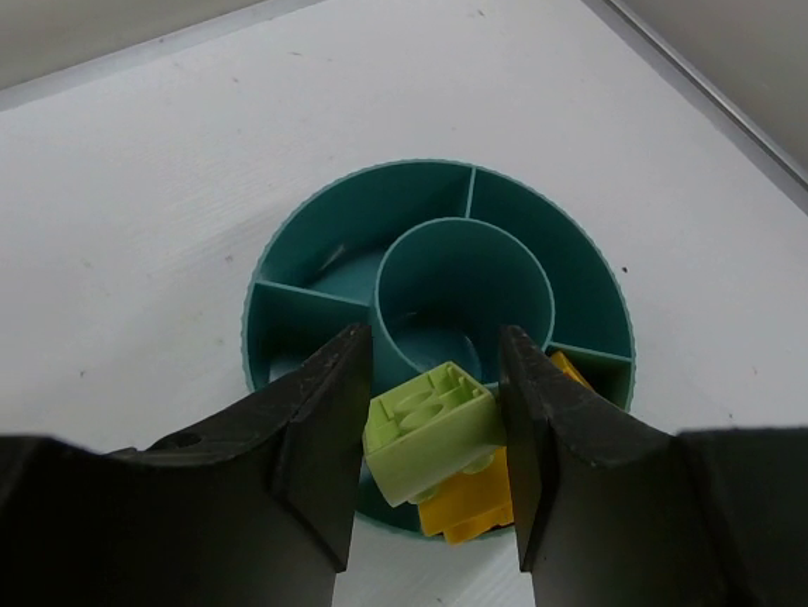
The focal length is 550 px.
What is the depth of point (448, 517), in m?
0.14
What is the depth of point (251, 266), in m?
0.30
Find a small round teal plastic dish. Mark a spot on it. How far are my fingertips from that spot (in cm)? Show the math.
Where the fingertips would meet: at (432, 337), depth ≈ 14.9 cm
Small round teal plastic dish: at (439, 254), depth ≈ 21.2 cm
Forward = object depth − fingertip depth = 21.2 − 14.9 = 6.3 cm
Right of the fingertips ≈ 0.0 cm
Down from the fingertips ≈ -2.5 cm
Distance = √(forward² + right² + down²) = √(6.3² + 0.0² + (-2.5)²) = 6.8 cm
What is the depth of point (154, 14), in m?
0.37
